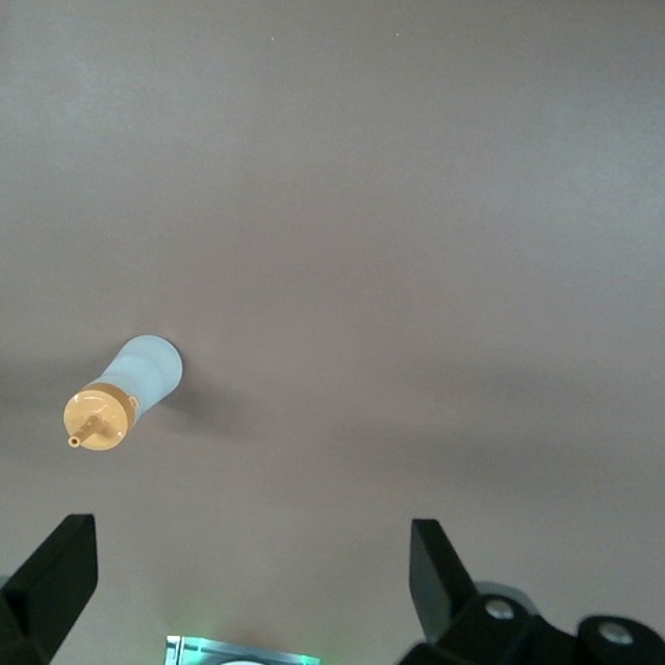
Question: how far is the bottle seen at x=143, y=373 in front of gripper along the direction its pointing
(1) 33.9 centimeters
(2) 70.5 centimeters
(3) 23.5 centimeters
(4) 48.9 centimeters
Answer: (1)

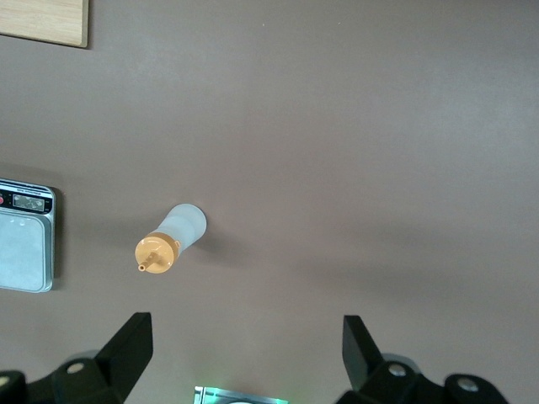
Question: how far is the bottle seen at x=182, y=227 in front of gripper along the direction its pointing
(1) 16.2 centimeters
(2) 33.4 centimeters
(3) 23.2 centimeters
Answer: (2)

